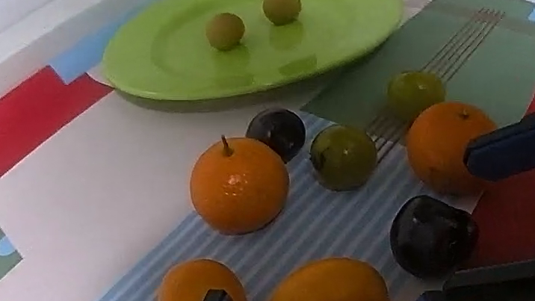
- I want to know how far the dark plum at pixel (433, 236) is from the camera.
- about 151 mm
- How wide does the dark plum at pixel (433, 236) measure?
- about 30 mm
